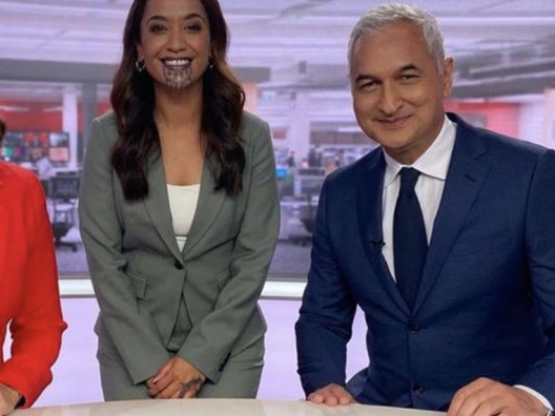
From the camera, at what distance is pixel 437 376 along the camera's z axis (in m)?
1.86

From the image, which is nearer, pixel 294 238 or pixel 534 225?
pixel 534 225

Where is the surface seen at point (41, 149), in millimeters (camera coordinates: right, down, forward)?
(-2008, -500, 6834)

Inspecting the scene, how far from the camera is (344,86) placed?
23.7 feet

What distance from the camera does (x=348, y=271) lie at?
6.43ft

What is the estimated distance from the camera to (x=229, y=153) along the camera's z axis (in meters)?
2.30

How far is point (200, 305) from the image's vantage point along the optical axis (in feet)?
7.43

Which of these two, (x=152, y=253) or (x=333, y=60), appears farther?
(x=333, y=60)

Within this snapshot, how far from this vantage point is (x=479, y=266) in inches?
71.8

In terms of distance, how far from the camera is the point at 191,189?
7.53 feet

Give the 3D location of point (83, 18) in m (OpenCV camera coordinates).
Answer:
(-1.53, -1.50, 6.40)

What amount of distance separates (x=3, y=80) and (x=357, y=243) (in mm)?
5346

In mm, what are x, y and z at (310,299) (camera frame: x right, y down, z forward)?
(79, 225, 2023)

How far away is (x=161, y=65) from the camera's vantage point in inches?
86.8

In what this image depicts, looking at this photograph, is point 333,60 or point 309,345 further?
point 333,60

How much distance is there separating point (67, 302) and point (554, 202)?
535 centimetres

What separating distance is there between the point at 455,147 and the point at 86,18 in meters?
5.07

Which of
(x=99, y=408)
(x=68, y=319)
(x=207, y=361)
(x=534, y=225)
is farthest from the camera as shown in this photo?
(x=68, y=319)

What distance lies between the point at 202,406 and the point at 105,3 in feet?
17.4

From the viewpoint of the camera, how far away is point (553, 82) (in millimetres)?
7131

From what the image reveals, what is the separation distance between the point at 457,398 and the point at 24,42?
5.68 m

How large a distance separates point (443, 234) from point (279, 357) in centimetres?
335

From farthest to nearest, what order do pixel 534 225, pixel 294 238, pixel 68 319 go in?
pixel 294 238 → pixel 68 319 → pixel 534 225
